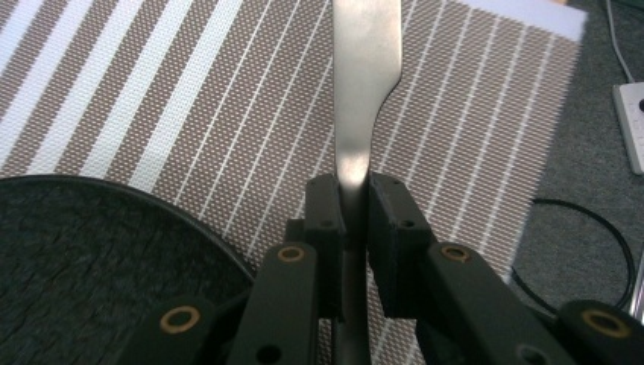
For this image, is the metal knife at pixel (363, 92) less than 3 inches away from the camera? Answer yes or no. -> no
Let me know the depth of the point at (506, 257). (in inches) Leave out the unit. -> 5.5
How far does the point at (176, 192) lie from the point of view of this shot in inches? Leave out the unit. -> 5.7
